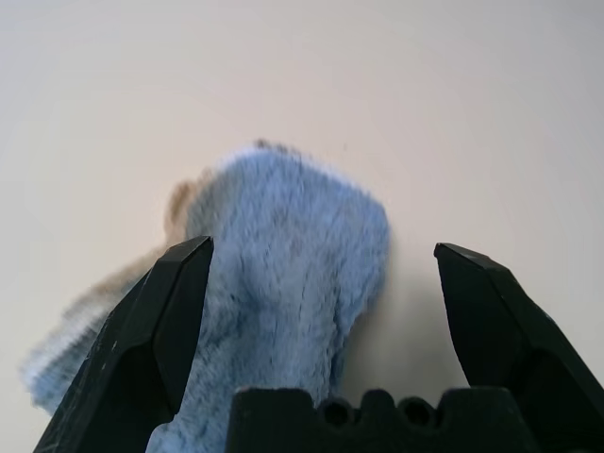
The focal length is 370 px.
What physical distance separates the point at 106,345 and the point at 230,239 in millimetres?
85

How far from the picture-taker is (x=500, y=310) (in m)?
0.085

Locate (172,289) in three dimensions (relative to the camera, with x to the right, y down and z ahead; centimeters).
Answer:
(-2.9, 1.5, 8.5)

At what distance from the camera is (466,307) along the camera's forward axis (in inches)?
3.97

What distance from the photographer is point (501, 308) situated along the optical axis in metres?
0.085

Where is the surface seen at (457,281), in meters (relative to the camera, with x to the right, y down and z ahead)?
(0.046, 0.016, 0.107)

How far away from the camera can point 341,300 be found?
15.2cm

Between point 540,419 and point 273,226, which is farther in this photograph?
point 273,226

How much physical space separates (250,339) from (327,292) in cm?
3.5

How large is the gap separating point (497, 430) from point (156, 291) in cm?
7.1

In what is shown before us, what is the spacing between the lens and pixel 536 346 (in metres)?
0.075

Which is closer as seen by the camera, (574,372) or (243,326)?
(574,372)

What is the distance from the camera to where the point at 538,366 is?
3.04 inches

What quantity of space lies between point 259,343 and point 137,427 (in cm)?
7.2

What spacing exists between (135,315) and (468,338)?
0.275 ft

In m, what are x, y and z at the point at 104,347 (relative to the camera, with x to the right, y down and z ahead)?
(-0.037, 0.023, 0.071)

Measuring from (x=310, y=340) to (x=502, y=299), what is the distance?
7.3cm

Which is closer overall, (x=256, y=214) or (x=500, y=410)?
(x=500, y=410)

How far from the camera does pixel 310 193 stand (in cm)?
16.8

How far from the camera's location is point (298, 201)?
0.165m

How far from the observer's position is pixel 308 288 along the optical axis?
146 mm
